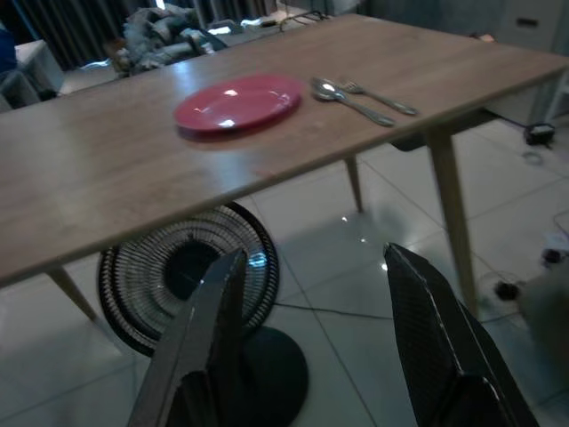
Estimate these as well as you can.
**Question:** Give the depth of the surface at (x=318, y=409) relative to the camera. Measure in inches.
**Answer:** 34.3 inches

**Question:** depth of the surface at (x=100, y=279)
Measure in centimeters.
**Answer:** 64.8 centimeters

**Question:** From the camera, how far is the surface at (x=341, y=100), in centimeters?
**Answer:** 54.2 centimeters

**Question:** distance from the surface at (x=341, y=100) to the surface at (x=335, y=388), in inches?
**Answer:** 27.4 inches

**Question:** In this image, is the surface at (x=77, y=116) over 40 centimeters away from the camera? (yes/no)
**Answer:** Yes

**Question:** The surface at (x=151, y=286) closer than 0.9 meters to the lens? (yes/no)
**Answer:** Yes

